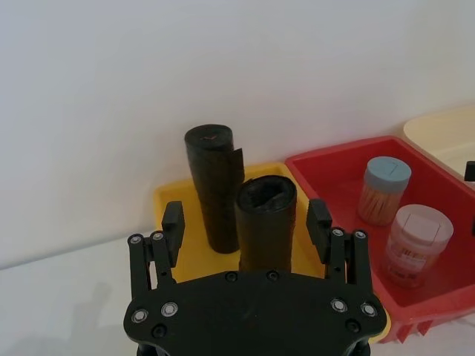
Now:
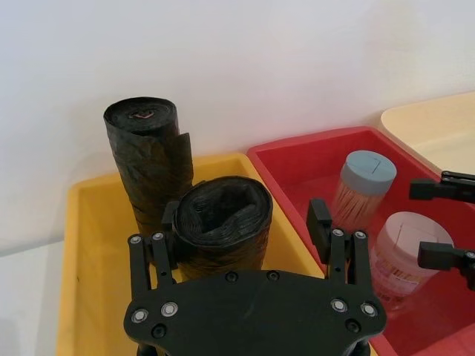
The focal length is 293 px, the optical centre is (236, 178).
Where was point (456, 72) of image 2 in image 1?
out of view
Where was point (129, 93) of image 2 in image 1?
[196, 120]
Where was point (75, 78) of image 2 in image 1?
[162, 113]
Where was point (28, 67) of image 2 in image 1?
[134, 108]
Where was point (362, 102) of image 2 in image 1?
[385, 115]
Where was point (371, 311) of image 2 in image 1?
on the gripper
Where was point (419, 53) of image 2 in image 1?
[437, 69]
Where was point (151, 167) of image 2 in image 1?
[215, 173]
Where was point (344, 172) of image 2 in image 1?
[366, 175]
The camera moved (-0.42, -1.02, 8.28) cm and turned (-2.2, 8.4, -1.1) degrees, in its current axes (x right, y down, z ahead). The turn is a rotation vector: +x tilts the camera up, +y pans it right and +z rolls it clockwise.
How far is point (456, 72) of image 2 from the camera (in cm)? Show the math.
Same point in image 1: out of view, so can't triangulate
Depth by eye: about 43.4 cm
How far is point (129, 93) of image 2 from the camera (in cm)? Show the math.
Same point in image 1: (196, 120)
Lens distortion: small
With the camera's turn undone = (196, 120) rotated by (2.2, -8.4, 1.1) degrees = (152, 105)
Parallax in x = 152 - 129 = 23 px
Pixels from centre = 152 - 236 = -84 px
Depth = (focal length * move right - pixels from centre * move ahead) / parallax = (293 * (-0.42) - (-84) * 8.28) / 23 = (-123.06 - (-695.52)) / 23 = 572.46 / 23 = 24.9 cm
